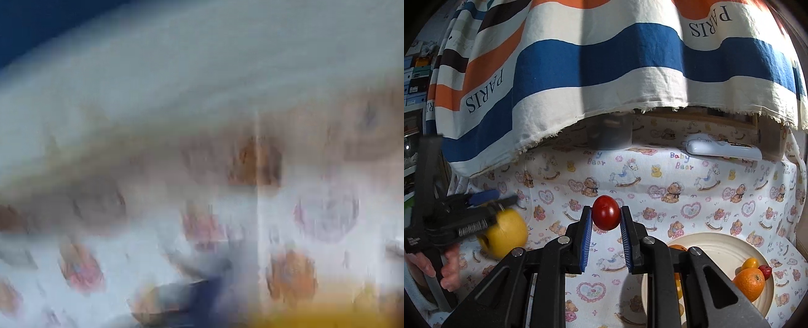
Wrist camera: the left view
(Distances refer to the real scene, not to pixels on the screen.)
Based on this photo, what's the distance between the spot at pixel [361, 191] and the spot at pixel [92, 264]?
18 cm
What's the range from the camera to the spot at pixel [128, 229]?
24 cm
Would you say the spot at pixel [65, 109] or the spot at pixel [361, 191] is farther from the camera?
the spot at pixel [361, 191]
